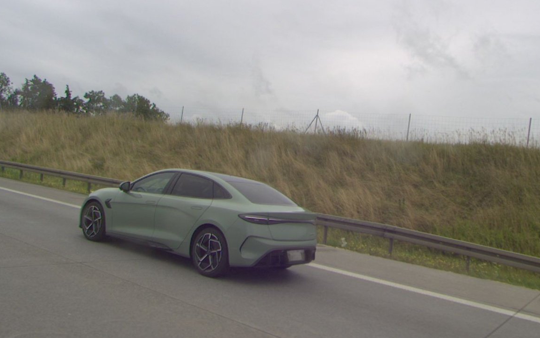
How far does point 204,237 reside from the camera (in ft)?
22.4

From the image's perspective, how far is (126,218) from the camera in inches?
315

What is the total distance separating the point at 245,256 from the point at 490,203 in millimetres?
11336

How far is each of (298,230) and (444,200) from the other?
1135 centimetres

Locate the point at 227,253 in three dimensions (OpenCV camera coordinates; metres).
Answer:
(-0.57, 1.13, 6.51)

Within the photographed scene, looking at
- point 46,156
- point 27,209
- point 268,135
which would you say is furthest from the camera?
point 46,156

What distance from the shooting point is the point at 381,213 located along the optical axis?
52.0ft

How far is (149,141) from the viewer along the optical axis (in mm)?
28568

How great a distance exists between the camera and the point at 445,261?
36.6ft

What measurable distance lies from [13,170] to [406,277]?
24.4 m

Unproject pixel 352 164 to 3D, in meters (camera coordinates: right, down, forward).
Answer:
(3.52, -0.18, 19.31)

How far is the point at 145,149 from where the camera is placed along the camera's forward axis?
28.0 meters

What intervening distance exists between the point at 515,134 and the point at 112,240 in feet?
48.6

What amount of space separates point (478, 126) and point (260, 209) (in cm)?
1446

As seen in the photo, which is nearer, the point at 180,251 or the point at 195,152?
the point at 180,251

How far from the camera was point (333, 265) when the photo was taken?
5869 mm

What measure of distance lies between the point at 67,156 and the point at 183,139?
8.31m

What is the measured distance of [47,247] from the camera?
24.9 ft

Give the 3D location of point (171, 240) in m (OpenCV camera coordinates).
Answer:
(-1.48, 1.06, 7.29)

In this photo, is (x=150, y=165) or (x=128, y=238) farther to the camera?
(x=150, y=165)

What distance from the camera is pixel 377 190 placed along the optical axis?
17.2m

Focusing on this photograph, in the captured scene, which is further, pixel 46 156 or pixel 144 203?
pixel 46 156

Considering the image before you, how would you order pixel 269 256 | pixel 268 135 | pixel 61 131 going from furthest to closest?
1. pixel 61 131
2. pixel 268 135
3. pixel 269 256
